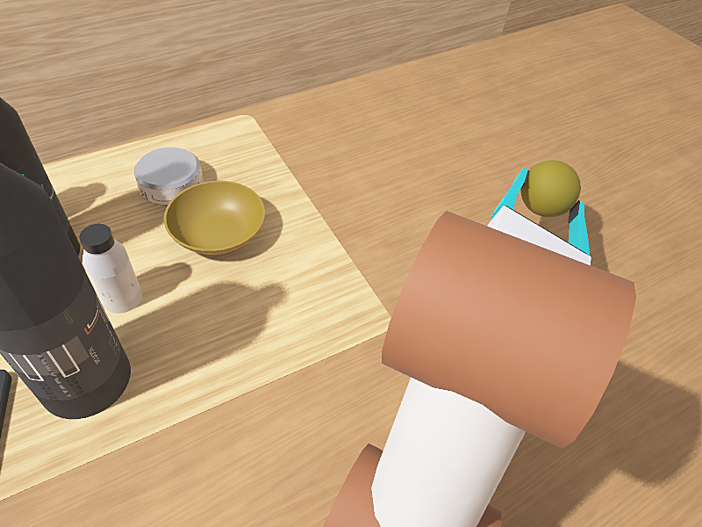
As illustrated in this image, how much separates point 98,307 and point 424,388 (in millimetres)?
317

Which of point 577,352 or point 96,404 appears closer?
point 577,352

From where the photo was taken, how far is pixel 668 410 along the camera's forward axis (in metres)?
0.581

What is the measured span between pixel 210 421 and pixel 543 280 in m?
0.388

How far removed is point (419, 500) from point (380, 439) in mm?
217

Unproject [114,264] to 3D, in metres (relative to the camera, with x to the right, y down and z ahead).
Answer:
(-0.241, 0.001, 0.566)

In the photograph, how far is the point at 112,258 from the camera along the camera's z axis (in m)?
0.563

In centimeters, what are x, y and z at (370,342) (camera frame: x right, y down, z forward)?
(2.2, 8.8, 61.4)

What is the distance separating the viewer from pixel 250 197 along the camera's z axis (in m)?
0.713

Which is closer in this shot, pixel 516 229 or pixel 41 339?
pixel 41 339

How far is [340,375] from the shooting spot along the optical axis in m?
0.586

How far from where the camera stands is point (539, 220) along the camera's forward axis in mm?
755

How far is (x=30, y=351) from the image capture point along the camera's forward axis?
17.45 inches

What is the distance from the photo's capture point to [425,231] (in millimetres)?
729

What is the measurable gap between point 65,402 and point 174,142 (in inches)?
16.97

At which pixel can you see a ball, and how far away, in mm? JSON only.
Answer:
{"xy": [551, 189], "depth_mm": 624}

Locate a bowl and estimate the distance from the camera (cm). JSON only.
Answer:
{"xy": [214, 217], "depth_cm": 71.7}

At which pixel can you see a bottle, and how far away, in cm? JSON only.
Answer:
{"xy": [110, 269], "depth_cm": 56.5}

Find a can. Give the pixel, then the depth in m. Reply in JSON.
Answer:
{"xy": [167, 174], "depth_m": 0.719}

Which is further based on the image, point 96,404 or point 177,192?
point 177,192

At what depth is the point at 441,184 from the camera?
0.790 m
